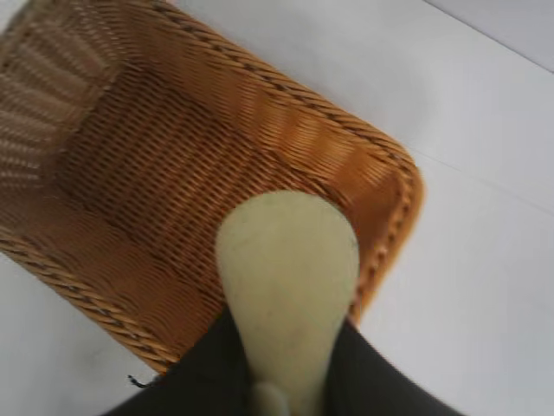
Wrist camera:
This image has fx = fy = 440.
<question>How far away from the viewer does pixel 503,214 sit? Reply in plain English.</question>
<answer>0.336 m.</answer>
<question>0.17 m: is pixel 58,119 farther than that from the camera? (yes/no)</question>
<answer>Yes.</answer>
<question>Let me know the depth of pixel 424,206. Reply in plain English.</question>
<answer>The camera is 0.336 m from pixel 424,206.</answer>
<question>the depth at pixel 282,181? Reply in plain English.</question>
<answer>Somewhere near 0.322 m.</answer>
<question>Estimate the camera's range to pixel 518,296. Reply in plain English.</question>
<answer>Approximately 0.327 m.</answer>
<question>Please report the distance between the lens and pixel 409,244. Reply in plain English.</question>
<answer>The camera is 0.332 m from pixel 409,244.</answer>
